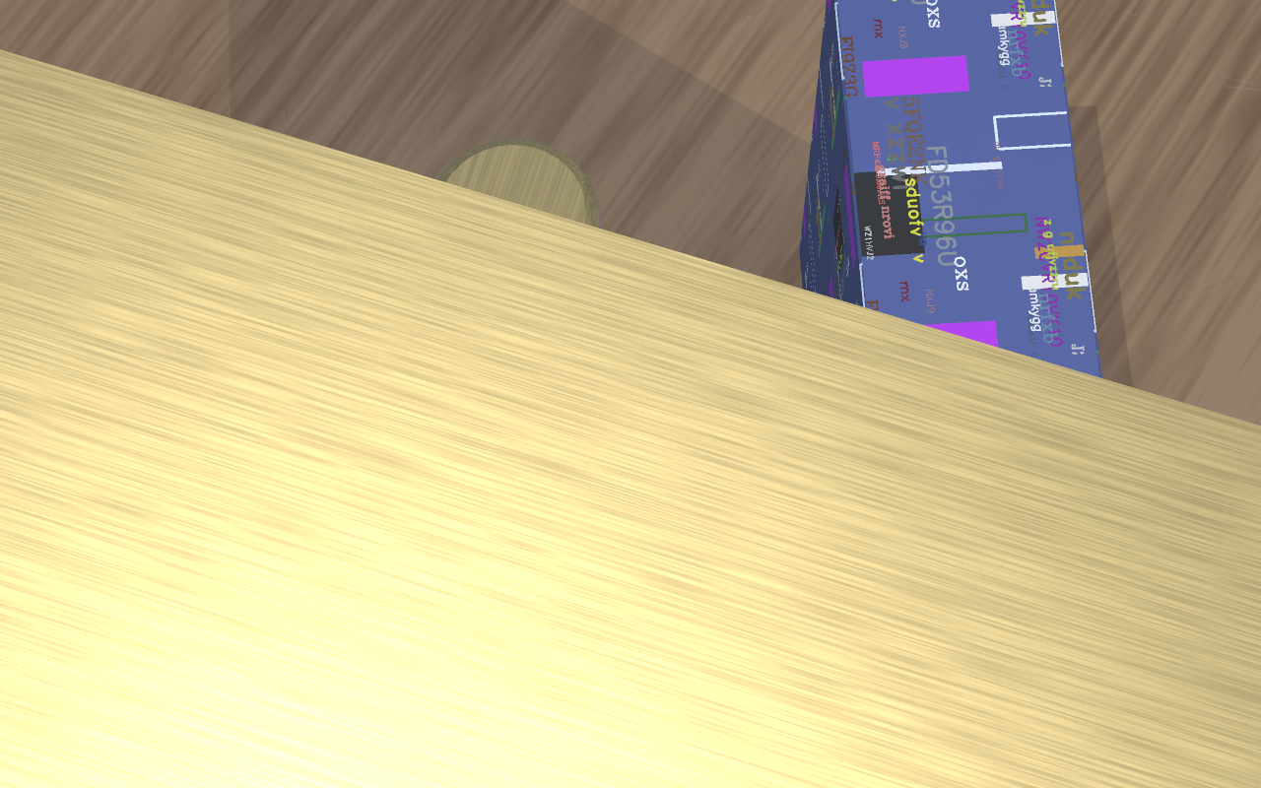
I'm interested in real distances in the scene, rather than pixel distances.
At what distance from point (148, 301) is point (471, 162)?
474 millimetres

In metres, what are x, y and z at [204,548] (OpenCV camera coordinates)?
(-0.058, 0.021, 0.392)

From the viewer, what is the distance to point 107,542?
0.39 meters

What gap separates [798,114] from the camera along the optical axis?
3.371ft

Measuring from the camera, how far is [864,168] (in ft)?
2.59

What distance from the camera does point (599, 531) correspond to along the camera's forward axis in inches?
15.44

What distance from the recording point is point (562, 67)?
103.5cm

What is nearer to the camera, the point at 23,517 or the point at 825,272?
the point at 23,517

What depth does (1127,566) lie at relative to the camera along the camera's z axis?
0.39m

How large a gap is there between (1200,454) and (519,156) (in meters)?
0.50

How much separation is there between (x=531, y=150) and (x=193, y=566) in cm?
49.6

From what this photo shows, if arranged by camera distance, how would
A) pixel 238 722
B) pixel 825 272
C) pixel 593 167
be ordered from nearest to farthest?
pixel 238 722 → pixel 825 272 → pixel 593 167

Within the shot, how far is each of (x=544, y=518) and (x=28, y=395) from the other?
0.245 ft

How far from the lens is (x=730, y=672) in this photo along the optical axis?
0.39 m

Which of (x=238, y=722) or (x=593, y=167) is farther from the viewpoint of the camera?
(x=593, y=167)

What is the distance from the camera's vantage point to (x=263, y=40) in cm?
104.0

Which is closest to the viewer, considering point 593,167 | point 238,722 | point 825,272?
point 238,722

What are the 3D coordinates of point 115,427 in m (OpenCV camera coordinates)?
(-0.072, 0.005, 0.398)

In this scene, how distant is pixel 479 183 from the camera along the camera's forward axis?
87.2 centimetres

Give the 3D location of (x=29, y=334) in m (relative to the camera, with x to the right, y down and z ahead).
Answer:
(-0.085, -0.008, 0.403)

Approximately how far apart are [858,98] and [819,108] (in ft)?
0.29

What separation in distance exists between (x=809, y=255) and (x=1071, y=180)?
185 mm
